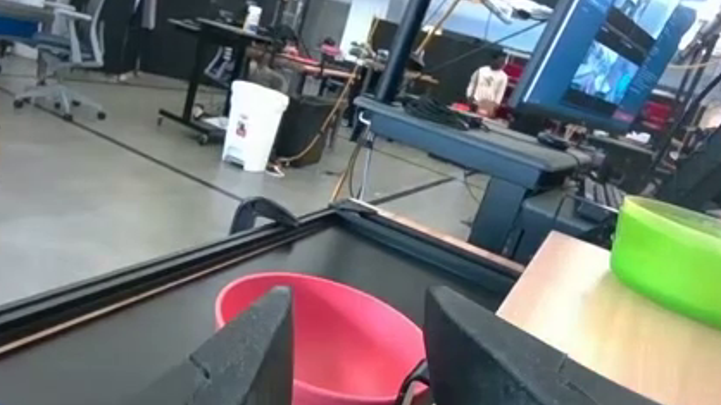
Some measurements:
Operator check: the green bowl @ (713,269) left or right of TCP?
right

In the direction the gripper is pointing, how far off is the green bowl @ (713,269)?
212 mm

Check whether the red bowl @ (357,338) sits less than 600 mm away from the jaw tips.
yes

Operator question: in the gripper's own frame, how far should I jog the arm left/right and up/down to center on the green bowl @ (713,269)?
right by 237 mm / down by 94 mm

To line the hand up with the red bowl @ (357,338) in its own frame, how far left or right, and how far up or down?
right by 25 mm / down by 181 mm

